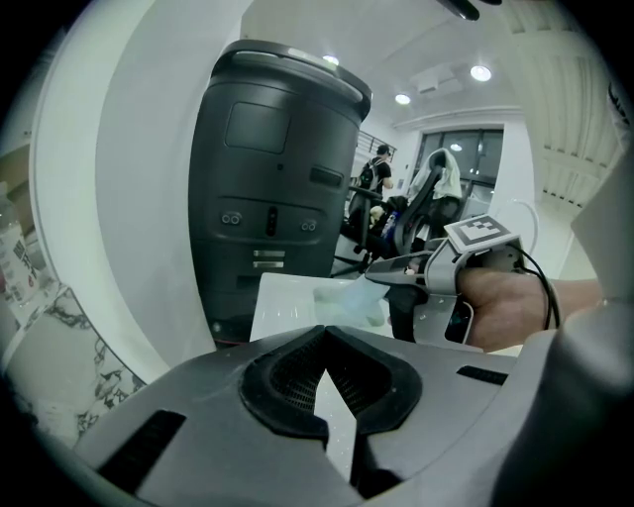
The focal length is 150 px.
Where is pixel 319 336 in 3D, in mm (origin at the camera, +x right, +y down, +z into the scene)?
(-2, 56, 94)

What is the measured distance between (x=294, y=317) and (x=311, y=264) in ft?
1.15

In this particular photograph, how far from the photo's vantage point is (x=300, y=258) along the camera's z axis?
1.683ft

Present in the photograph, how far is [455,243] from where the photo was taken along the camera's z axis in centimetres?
11.7

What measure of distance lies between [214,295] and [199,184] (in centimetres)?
35.7

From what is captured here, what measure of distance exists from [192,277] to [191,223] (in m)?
0.15

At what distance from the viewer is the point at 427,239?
132.9 cm

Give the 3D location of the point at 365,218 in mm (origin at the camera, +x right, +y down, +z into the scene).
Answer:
(274, -222, 927)

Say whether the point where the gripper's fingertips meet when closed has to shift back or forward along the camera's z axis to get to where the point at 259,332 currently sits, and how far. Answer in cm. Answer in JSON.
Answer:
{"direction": "forward", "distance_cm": 5.6}

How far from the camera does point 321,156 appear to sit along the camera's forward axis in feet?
1.29

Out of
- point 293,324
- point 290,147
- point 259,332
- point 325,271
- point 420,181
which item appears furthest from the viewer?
point 420,181

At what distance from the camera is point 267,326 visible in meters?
0.18

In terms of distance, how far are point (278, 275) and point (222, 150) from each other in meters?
0.35

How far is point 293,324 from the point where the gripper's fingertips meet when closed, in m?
0.10

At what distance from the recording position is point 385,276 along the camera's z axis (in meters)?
0.18

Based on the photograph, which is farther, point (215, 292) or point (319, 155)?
point (215, 292)

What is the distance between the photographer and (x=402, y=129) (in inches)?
189.24

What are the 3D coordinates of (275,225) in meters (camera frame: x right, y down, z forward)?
(-0.136, -0.082, 0.428)

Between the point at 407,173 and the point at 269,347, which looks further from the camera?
the point at 407,173

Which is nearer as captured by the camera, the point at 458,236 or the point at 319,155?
the point at 458,236

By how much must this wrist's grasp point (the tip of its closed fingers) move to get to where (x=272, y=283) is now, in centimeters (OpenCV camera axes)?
(-9.1, -0.1, 13.4)

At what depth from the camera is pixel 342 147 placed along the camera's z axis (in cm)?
41.3

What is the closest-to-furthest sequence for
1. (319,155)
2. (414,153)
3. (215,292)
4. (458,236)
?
(458,236)
(319,155)
(215,292)
(414,153)

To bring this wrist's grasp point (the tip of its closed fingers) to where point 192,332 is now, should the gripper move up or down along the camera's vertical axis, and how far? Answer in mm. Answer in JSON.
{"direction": "down", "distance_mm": 165}

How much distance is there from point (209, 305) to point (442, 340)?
0.63m

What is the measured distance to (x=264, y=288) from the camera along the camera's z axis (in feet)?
0.76

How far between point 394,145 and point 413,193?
661.7cm
